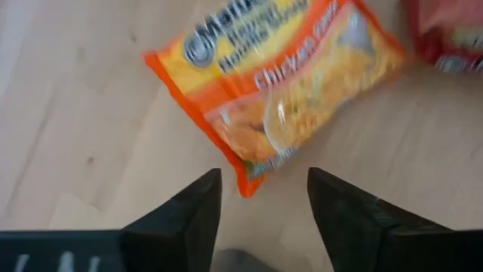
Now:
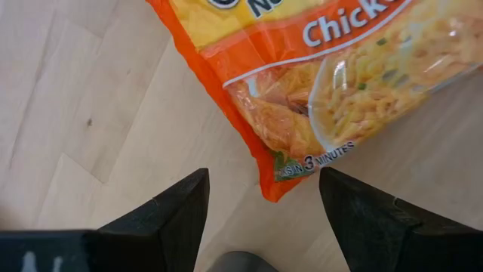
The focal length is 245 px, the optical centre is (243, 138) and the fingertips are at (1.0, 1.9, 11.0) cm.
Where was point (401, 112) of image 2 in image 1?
[319, 123]
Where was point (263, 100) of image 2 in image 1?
[234, 125]
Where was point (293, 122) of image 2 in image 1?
[256, 138]
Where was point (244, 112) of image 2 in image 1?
[221, 135]
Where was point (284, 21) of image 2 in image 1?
[242, 74]
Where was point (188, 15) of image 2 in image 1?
[176, 73]
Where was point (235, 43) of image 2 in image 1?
[210, 89]
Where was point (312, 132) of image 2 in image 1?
[269, 143]
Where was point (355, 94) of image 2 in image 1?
[292, 115]
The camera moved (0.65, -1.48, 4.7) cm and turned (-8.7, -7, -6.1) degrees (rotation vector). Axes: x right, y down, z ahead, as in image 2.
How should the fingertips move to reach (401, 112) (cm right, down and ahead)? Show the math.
Match in image 1: (319, 123)
Lens distortion: small
Corrected for the turn = (319, 123) rotated by (8.7, 7, 6.1) degrees = (358, 94)
Parallax in x = 358 - 401 = -43 px
Pixels from centre = 358 - 243 = 115 px
Depth = (focal length * move right - pixels from centre * move ahead) / parallax = (245 * 0.65 - 115 * 4.7) / (-43) = (159.25 - 540.5) / (-43) = -381.25 / (-43) = 8.9 cm
Right of the camera = (x - centre x) * depth / focal length = (401 - 243) * 8.9 / 245 = 5.7 cm
Down from the camera = (y - centre y) * depth / focal length = (112 - 138) * 8.9 / 245 = -0.9 cm
Offset = (right, down, depth) - fingertips = (5.7, -0.9, 8.9) - (1.0, 1.9, 11.0) = (4.7, -2.8, -2.1) cm
Would the fingertips close on that exact spot? no
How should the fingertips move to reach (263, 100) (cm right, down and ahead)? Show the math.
Match in image 1: (234, 125)
Lens distortion: small
Corrected for the turn = (234, 125) rotated by (8.7, 7, 6.1) degrees = (268, 88)
Parallax in y = 88 - 100 = -12 px
Pixels from centre = 88 - 138 = -50 px
Depth = (focal length * move down - pixels from centre * move ahead) / parallax = (245 * (-1.48) - (-50) * 4.7) / (-12) = (-362.6 - (-235)) / (-12) = -127.6 / (-12) = 10.6 cm
Right of the camera = (x - centre x) * depth / focal length = (263 - 243) * 10.6 / 245 = 0.9 cm
Down from the camera = (y - centre y) * depth / focal length = (100 - 138) * 10.6 / 245 = -1.6 cm
Offset = (right, down, depth) - fingertips = (0.9, -1.6, 10.6) - (1.0, 1.9, 11.0) = (-0.1, -3.5, -0.4) cm
Would the fingertips close on that exact spot? no
